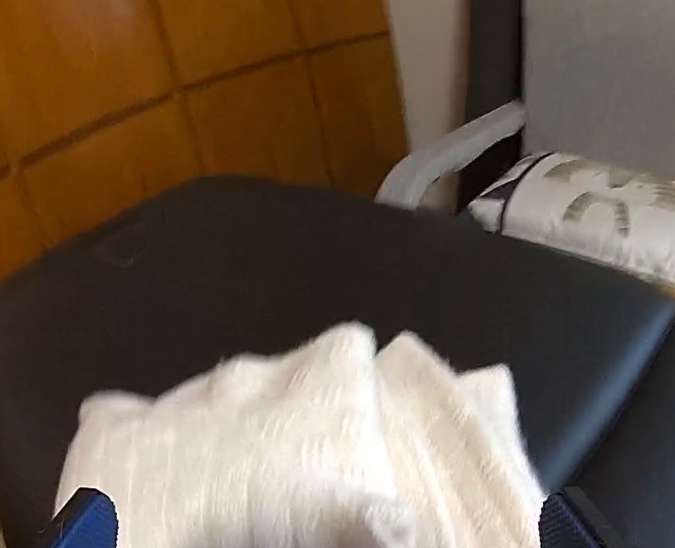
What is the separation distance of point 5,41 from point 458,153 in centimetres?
84.8

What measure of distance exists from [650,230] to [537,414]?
58.1 cm

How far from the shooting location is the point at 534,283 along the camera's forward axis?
445mm

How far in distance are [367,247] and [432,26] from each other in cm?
121.4

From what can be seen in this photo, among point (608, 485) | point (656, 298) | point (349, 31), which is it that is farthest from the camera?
point (349, 31)

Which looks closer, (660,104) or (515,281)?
(515,281)

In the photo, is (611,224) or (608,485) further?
(611,224)

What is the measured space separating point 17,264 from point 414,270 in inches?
28.93

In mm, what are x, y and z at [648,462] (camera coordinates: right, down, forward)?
(194, 109, 261)

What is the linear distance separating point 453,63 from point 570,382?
1.368 meters

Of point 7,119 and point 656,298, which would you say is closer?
point 656,298

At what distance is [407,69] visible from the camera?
1.614 m

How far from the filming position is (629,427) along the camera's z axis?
288 millimetres

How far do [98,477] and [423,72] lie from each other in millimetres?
1595

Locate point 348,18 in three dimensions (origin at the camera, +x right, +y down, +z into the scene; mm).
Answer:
(33, -744, 1361)

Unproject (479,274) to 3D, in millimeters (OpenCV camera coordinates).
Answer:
(134, -2, 475)

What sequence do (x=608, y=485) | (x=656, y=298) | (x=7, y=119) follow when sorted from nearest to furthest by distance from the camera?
(x=608, y=485), (x=656, y=298), (x=7, y=119)

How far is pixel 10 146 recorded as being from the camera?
771 millimetres

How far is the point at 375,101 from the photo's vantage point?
59.63 inches

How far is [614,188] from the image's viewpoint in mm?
817

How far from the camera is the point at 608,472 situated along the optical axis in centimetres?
26.4

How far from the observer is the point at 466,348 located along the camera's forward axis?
38.6cm

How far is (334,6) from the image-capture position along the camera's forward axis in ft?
4.309
